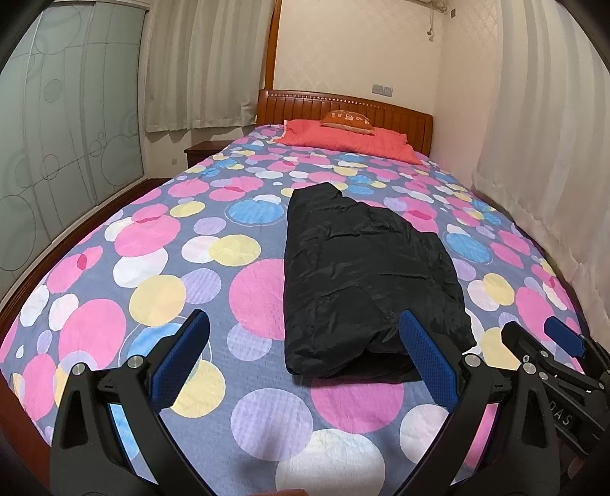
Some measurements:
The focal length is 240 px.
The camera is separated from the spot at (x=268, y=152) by 116.8 cm.
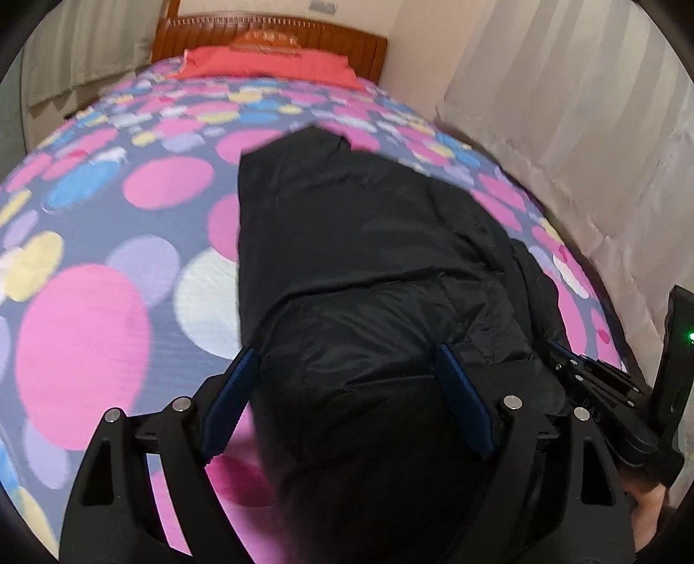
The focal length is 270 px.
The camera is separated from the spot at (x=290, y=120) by 50.3 cm.
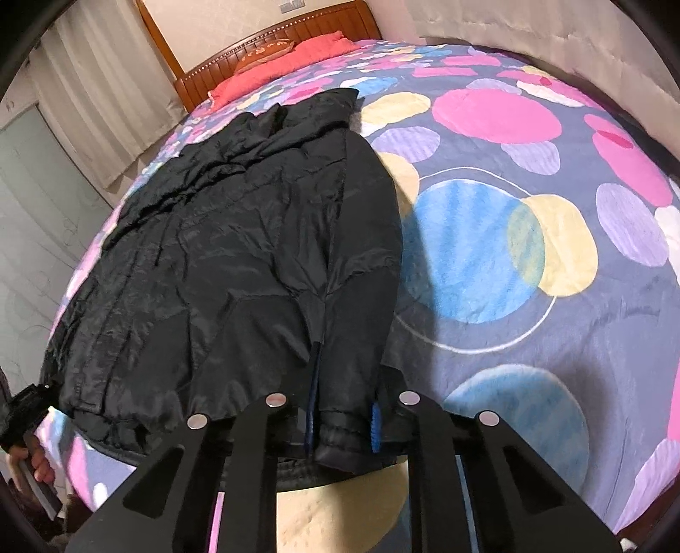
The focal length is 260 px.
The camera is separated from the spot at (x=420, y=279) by 15.6 cm.
